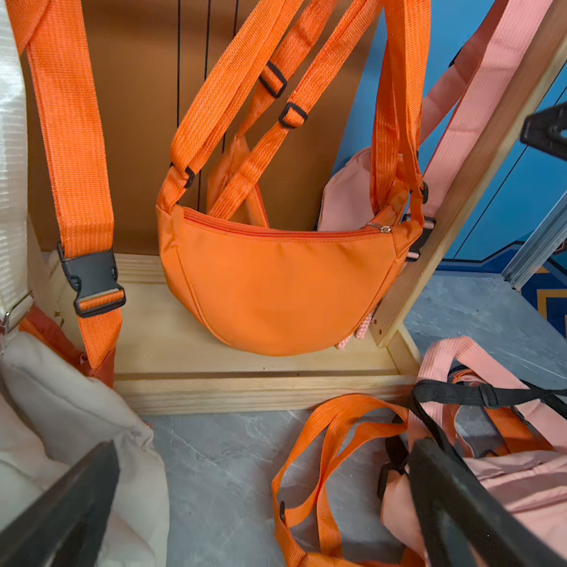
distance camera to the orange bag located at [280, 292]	39.2 cm.
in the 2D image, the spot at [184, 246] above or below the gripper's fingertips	Above.
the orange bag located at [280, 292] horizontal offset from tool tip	1.8 cm to the right.
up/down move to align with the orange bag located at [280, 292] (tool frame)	10.3 cm down.
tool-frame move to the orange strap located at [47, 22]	15.2 cm to the left; 13.7 cm up; 21.0 cm forward.
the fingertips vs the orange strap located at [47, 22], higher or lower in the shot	Lower.
